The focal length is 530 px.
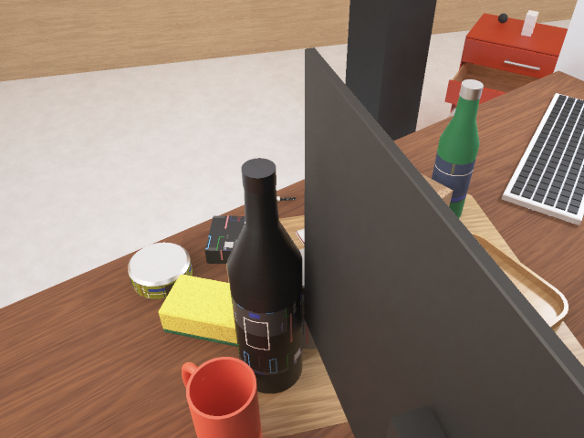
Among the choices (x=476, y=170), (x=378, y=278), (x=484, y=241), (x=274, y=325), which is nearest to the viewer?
(x=378, y=278)

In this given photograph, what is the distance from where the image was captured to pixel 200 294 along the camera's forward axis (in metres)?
0.69

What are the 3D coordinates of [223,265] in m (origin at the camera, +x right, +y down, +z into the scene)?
(-0.102, 0.070, 0.788)

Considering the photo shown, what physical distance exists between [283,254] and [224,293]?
216mm

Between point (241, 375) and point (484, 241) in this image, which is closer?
point (241, 375)

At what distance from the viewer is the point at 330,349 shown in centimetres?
52.0

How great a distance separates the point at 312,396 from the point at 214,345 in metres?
0.14

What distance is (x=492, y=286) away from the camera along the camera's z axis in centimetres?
22.1

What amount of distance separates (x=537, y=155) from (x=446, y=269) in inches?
32.36

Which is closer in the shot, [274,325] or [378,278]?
[378,278]

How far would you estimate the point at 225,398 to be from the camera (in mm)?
578

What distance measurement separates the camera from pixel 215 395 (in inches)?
22.37

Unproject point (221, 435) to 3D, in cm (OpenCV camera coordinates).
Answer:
(-6.7, 20.5, 50.4)

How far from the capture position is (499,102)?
1155 millimetres

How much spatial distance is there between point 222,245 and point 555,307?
0.48m

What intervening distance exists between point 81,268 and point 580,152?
1.70 metres

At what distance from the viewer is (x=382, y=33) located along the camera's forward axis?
6.564 feet

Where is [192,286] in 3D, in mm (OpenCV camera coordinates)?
(-130, 90, 703)

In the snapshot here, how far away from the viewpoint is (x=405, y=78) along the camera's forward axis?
2.19 m

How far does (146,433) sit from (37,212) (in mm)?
1884

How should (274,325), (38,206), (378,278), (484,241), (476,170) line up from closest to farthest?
(378,278) < (274,325) < (484,241) < (476,170) < (38,206)

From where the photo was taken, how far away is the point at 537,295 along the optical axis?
72.9cm
